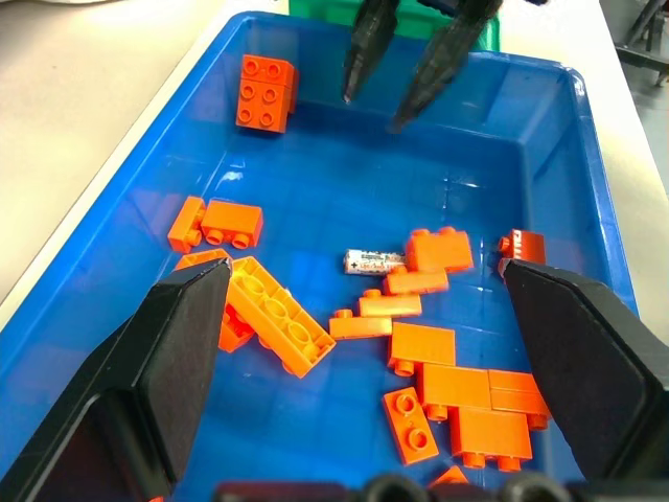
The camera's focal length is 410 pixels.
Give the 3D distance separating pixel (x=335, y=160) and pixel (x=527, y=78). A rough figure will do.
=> 5 in
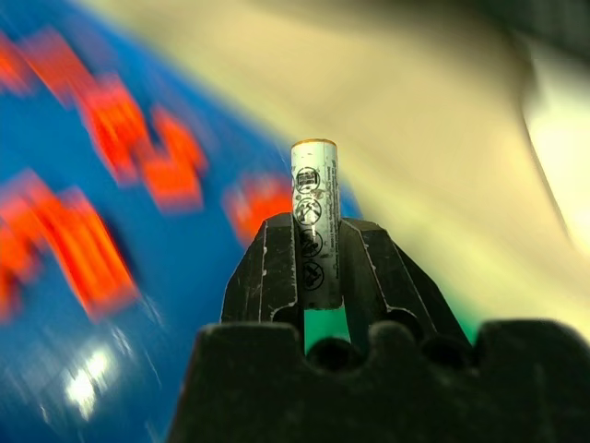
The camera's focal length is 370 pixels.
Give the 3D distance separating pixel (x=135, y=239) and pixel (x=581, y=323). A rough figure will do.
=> 12 in
